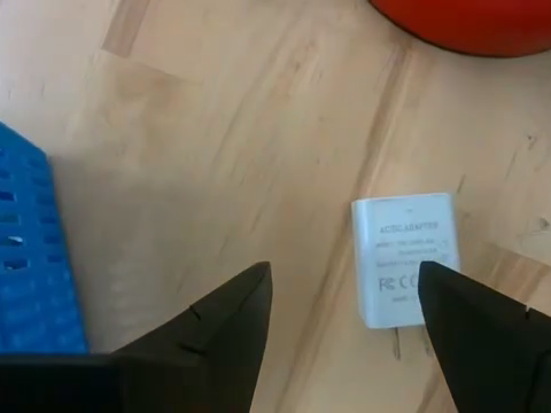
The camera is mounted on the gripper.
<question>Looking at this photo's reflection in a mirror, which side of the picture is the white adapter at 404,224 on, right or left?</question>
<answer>Left.</answer>
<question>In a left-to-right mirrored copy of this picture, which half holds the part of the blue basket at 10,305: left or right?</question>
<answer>Right.</answer>
